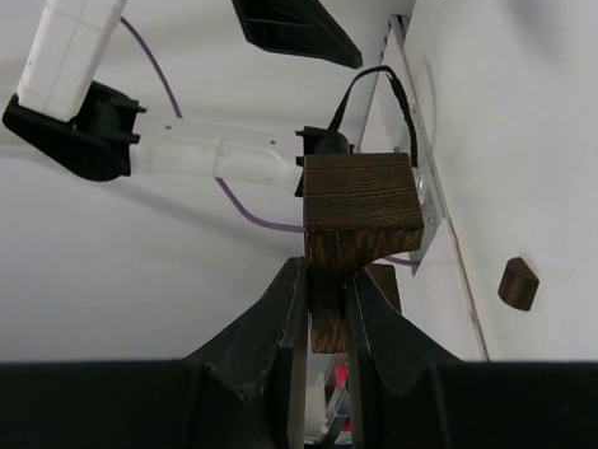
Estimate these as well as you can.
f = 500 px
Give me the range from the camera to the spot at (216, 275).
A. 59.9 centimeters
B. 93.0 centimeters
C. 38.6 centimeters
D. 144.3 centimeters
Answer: D
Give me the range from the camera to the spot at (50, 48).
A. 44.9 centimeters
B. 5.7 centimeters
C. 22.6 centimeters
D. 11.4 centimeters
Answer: A
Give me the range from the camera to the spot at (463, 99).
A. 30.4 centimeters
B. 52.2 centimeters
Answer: B
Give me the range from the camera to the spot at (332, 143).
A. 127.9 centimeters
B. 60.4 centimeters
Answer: B
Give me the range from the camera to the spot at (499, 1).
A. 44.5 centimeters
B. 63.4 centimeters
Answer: A
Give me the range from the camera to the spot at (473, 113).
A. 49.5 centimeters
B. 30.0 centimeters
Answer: A
